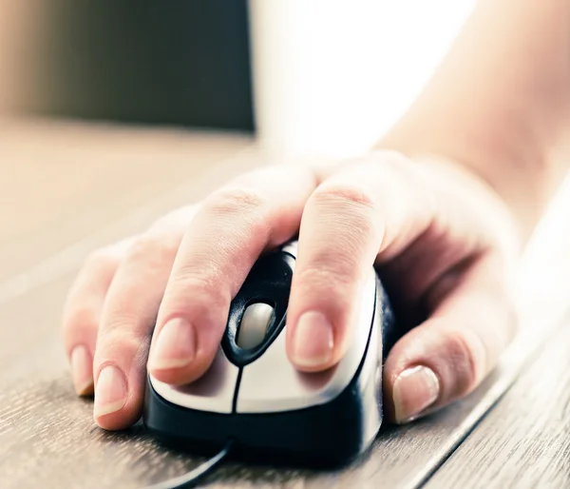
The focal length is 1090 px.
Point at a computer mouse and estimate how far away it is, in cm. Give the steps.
Location: (275, 384)
Opposite edges: (147, 426), (392, 341)
Size in the image = √((392 - 147)² + (426 - 341)²) = 259 px
Physical size ≈ 6.2 cm
Depth = focal length · physical size / size in the image = 1090 · 6.2 / 259 = 26.1 cm
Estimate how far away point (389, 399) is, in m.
0.280
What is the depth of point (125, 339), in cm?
29.1
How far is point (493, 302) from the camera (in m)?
0.326
